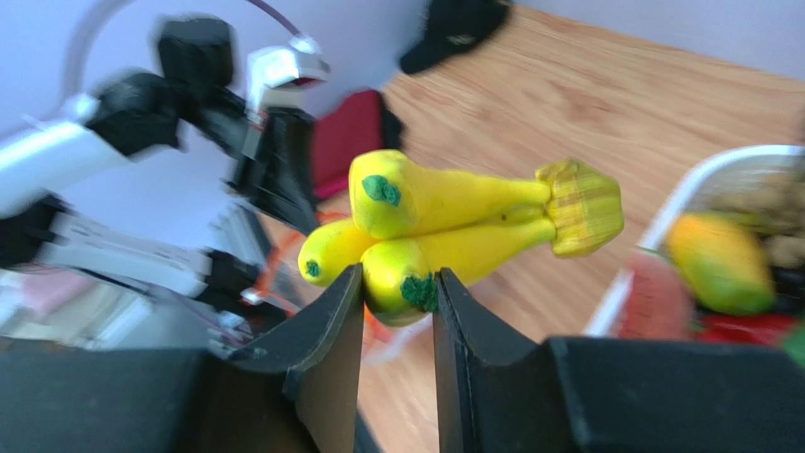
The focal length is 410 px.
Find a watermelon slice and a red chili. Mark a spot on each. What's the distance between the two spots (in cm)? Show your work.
Watermelon slice: pixel (658, 309), depth ≈ 39.3 cm
Red chili: pixel (764, 329), depth ≈ 34.8 cm
Offset across the image ≈ 6.4 cm
Depth offset = 39.3 − 34.8 = 4.5 cm
Distance = √(offset across the image² + depth offset²) = √(6.4² + 4.5²) = 7.8 cm
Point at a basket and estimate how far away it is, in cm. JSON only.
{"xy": [733, 170], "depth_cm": 41.6}
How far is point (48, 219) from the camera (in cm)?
50.0
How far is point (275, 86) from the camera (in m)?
0.37
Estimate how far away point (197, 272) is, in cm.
62.7
